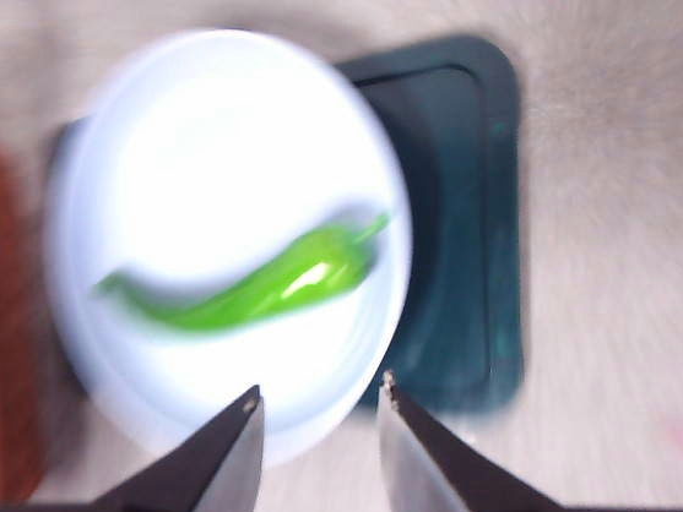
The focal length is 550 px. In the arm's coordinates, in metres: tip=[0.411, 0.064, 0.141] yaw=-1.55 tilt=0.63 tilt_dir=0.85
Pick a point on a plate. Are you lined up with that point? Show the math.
Plate: pixel (226, 136)
Spot straight below the gripper: (463, 374)
Error right in the picture ≈ -0.111 m
Error up in the picture ≈ 0.111 m
Picture right, in the arm's axes = (cos(yaw), sin(yaw)) = (cos(-1.55), sin(-1.55)) = (0.021, -1.000)
Picture up, in the arm's axes = (-sin(yaw), cos(yaw)) = (1.000, 0.021)
Move = error right × picture right + error up × picture up = -0.111 × (0.021, -1.000) + 0.111 × (1.000, 0.021) = (0.109, 0.113) m
Goal = tip + move = (0.411, 0.064) + (0.109, 0.113) = (0.520, 0.177) m
Length of the move = √(0.109² + 0.113²) = 0.157 m
Lined up (within 0.02 m)? 0.157 ≥ 0.02, so no
